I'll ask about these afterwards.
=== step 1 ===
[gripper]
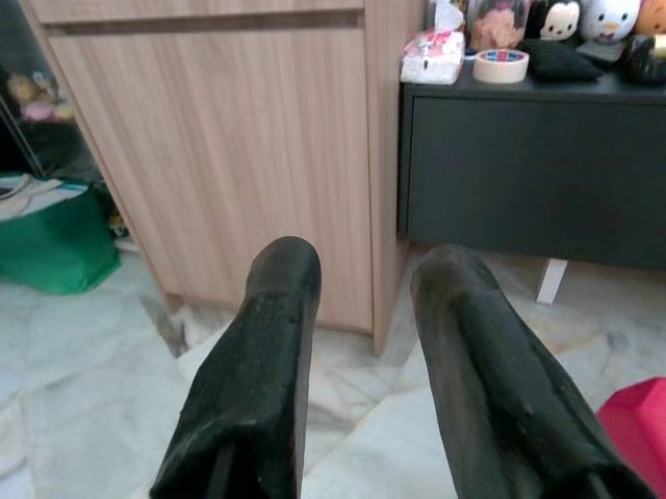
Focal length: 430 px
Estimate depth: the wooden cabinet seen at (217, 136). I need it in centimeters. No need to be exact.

73cm

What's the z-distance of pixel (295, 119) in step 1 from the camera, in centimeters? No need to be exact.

67cm

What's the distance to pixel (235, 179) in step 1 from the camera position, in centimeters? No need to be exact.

79cm

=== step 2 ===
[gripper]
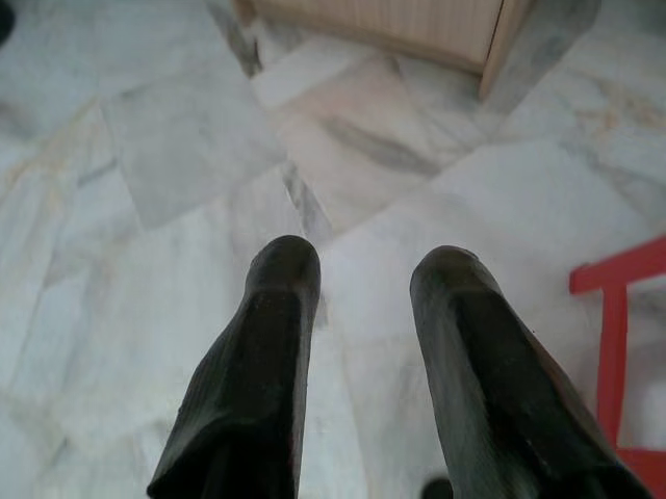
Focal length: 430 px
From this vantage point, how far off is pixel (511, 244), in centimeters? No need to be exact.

72cm

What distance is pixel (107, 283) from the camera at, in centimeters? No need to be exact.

80cm

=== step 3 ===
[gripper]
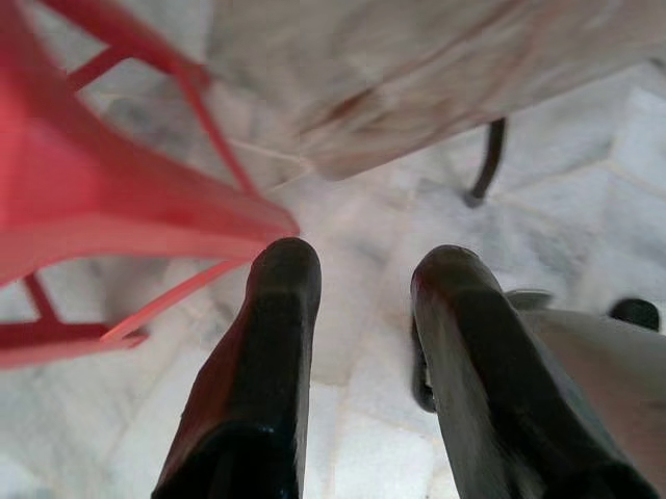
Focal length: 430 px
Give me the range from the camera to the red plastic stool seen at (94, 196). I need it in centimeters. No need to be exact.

25cm

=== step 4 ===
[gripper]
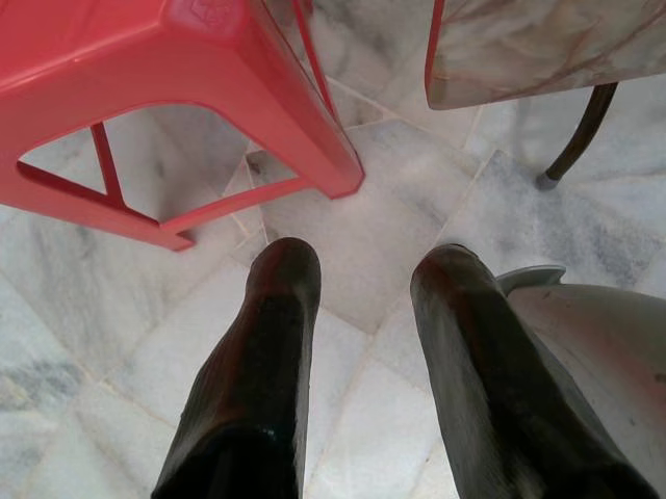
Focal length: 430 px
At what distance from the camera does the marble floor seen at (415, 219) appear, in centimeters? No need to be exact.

64cm

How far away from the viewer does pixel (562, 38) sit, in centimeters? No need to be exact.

28cm

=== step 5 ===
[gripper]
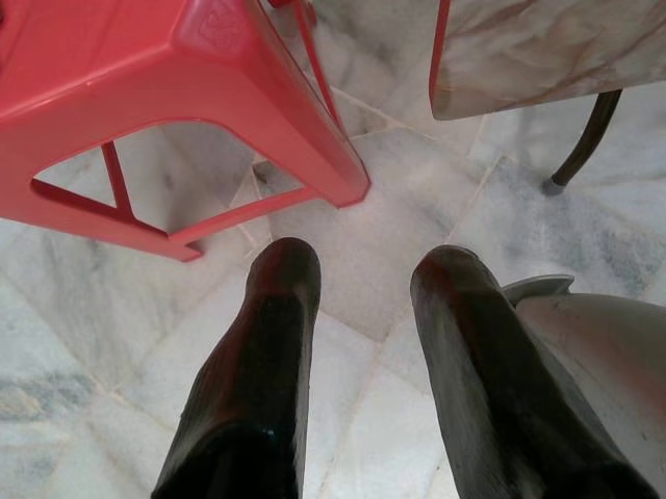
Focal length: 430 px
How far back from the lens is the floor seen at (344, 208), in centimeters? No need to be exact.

66cm

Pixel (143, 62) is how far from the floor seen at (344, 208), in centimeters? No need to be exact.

45cm

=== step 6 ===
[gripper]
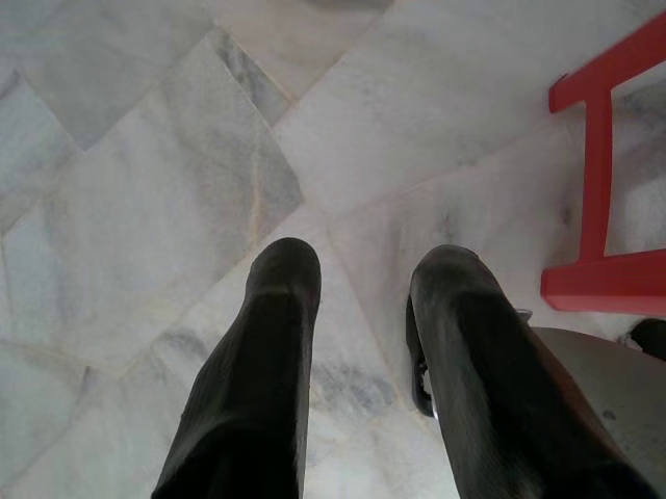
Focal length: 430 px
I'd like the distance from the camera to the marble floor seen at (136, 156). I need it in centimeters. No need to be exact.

72cm

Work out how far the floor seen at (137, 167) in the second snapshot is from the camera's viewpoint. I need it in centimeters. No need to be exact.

88cm

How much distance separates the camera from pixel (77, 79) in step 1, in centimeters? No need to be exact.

75cm

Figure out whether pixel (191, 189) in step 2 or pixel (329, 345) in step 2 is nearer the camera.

pixel (329, 345) in step 2

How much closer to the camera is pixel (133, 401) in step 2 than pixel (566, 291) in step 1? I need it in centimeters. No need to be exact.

41cm

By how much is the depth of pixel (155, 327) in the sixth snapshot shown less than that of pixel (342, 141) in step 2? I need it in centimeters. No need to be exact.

13cm

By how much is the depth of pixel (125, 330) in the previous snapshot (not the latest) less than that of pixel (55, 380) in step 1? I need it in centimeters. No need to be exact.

29cm

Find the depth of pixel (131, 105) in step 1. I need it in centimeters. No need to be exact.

75cm

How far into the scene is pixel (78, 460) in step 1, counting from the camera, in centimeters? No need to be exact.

85cm

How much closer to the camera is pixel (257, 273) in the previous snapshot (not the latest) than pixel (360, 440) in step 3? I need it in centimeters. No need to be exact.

54cm

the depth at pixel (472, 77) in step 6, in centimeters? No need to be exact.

64cm

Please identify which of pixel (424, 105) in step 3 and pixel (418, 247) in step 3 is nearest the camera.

pixel (424, 105) in step 3

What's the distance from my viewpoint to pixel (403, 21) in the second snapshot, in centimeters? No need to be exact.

76cm

